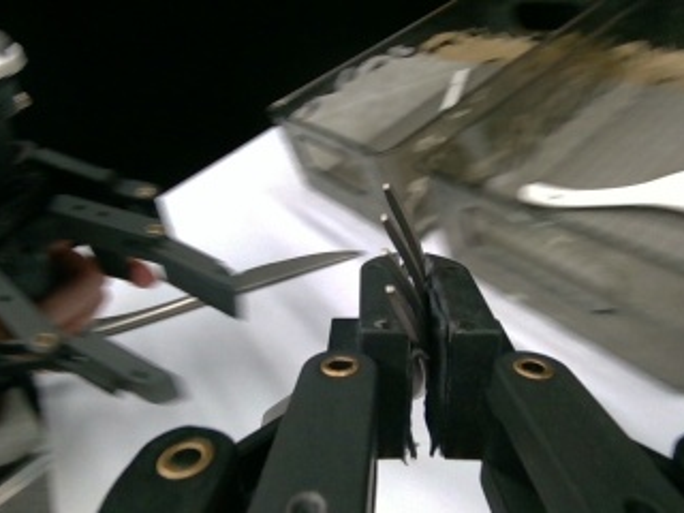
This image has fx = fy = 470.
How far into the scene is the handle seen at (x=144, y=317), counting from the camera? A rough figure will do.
Its depth is about 15 inches.
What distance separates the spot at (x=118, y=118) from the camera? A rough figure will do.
The camera is 27 inches from the spot at (x=118, y=118).
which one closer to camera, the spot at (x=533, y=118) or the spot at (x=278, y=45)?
Going with the spot at (x=533, y=118).
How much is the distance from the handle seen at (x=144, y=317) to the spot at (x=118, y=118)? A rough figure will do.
Roughly 18 inches.
